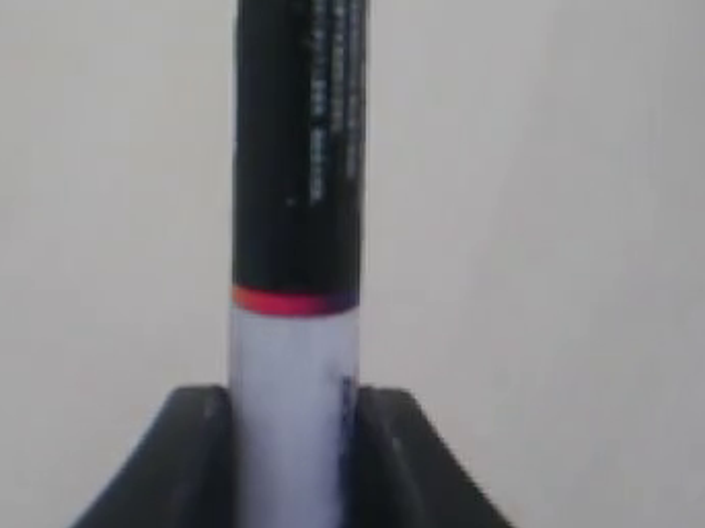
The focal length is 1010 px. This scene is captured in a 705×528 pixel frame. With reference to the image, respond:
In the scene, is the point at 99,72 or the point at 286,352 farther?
the point at 99,72

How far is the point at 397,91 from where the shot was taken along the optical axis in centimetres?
18.3

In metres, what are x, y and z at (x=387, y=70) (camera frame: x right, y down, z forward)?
(0.006, -0.035, 0.184)

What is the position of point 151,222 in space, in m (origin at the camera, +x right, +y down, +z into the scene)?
(-0.041, -0.008, 0.204)

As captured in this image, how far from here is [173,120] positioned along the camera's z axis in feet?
0.66

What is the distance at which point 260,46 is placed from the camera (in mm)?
97

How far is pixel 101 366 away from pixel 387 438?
0.12 m

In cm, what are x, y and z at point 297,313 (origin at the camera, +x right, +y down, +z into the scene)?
(-0.6, 0.5, 10.1)

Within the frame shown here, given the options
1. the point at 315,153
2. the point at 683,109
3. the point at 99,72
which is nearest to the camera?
the point at 315,153

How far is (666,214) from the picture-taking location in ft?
0.54

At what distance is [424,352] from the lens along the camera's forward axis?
0.18 meters

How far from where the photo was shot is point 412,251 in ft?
0.60

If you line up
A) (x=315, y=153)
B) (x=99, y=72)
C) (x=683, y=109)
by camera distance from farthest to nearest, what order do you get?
(x=99, y=72) > (x=683, y=109) > (x=315, y=153)

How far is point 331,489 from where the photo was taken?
10.6 cm

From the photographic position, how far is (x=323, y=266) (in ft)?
0.33

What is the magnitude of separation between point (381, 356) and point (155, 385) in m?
0.05

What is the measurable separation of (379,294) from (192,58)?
0.205 ft

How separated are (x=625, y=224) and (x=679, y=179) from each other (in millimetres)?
11

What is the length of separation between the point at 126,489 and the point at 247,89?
40mm

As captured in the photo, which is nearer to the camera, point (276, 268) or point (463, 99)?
point (276, 268)

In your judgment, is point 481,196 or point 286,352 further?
point 481,196

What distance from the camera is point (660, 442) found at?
0.542 feet

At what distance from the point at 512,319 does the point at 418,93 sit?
43 mm
